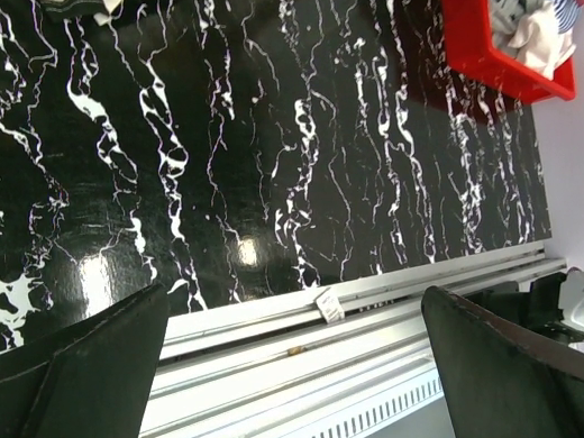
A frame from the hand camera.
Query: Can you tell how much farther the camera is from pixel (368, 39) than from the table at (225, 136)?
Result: About 14.6 cm further away.
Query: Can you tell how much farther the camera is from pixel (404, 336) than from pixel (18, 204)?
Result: About 21.4 cm further away.
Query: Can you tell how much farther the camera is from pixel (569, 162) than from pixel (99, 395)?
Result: About 69.9 cm further away.
